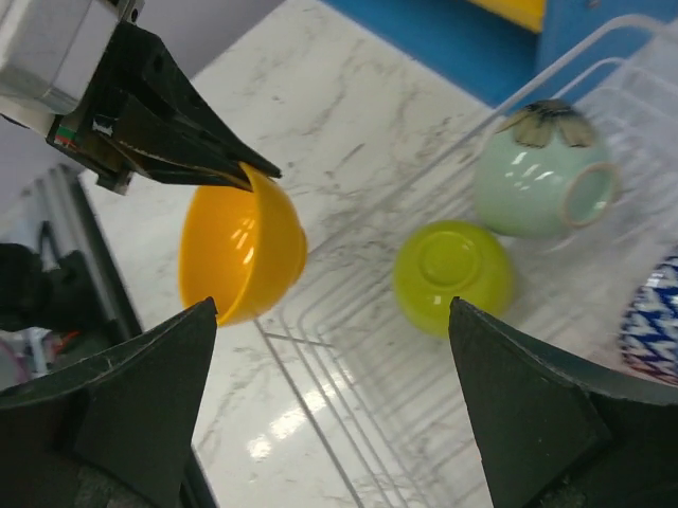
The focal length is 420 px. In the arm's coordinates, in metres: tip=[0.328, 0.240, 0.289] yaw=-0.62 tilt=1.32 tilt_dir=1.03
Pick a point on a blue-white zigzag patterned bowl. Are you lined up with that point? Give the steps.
Blue-white zigzag patterned bowl: pixel (648, 338)
Spot straight below the gripper: (422, 396)
Gap right in the picture ≈ 0.158 m
Gap up in the picture ≈ 0.018 m
Picture right, in the arm's axes = (cos(yaw), sin(yaw)) = (cos(-0.62), sin(-0.62)) = (0.814, -0.581)
Picture up, in the arm's axes = (-sin(yaw), cos(yaw)) = (0.581, 0.814)
Move = gap right · picture right + gap up · picture up = 0.158 · (0.814, -0.581) + 0.018 · (0.581, 0.814) = (0.139, -0.077) m
Target = tip + move = (0.328, 0.240) + (0.139, -0.077) = (0.467, 0.163) m
Distance to move = √(0.139² + (-0.077)²) = 0.159 m
Lined up (within 0.02 m)? 0.159 ≥ 0.02, so no
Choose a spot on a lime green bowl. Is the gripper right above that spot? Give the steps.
Lime green bowl: pixel (452, 258)
Spot straight below the gripper: (422, 396)
Gap right in the picture ≈ 0.044 m
Gap up in the picture ≈ 0.097 m
Picture right, in the arm's axes = (cos(yaw), sin(yaw)) = (cos(-0.62), sin(-0.62)) = (0.814, -0.581)
Picture up, in the arm's axes = (-sin(yaw), cos(yaw)) = (0.581, 0.814)
Move = gap right · picture right + gap up · picture up = 0.044 · (0.814, -0.581) + 0.097 · (0.581, 0.814) = (0.092, 0.053) m
Target = tip + move = (0.328, 0.240) + (0.092, 0.053) = (0.420, 0.293) m
Distance to move = √(0.092² + 0.053²) = 0.106 m
Lined up (within 0.02 m)? 0.106 ≥ 0.02, so no
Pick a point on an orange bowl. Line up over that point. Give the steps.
Orange bowl: pixel (244, 238)
Spot straight below the gripper: (422, 396)
Gap right in the picture ≈ -0.101 m
Gap up in the picture ≈ 0.096 m
Picture right, in the arm's axes = (cos(yaw), sin(yaw)) = (cos(-0.62), sin(-0.62)) = (0.814, -0.581)
Picture up, in the arm's axes = (-sin(yaw), cos(yaw)) = (0.581, 0.814)
Move = gap right · picture right + gap up · picture up = -0.101 · (0.814, -0.581) + 0.096 · (0.581, 0.814) = (-0.026, 0.137) m
Target = tip + move = (0.328, 0.240) + (-0.026, 0.137) = (0.302, 0.377) m
Distance to move = √((-0.026)² + 0.137²) = 0.139 m
Lined up before moving (within 0.02 m)? 0.139 ≥ 0.02, so no
